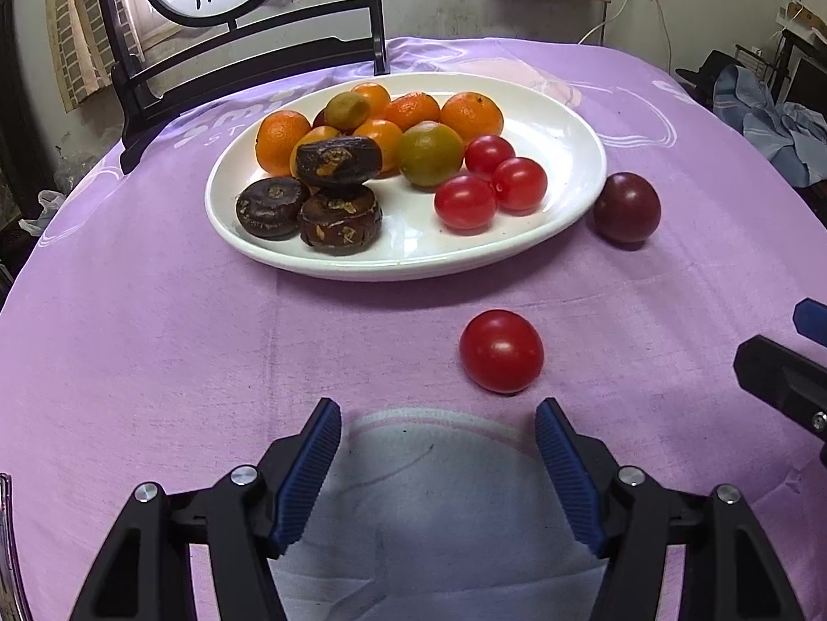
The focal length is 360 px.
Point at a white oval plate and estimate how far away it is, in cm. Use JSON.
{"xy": [414, 245], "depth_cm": 17.6}
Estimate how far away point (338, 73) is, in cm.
35.7
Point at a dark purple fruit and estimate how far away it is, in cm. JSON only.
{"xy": [628, 211], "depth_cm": 16.7}
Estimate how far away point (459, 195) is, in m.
0.165
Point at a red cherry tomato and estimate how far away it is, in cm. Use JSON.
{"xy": [499, 345], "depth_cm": 12.6}
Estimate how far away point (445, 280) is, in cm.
17.2
